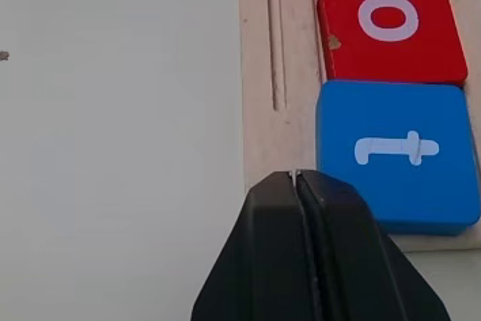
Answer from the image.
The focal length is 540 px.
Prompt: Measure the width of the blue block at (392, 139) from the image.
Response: 1.4 in

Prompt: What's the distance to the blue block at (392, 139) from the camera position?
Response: 4.7 in

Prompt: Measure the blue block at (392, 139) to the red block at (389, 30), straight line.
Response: 1.3 in

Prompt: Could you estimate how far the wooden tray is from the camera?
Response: 5.7 in

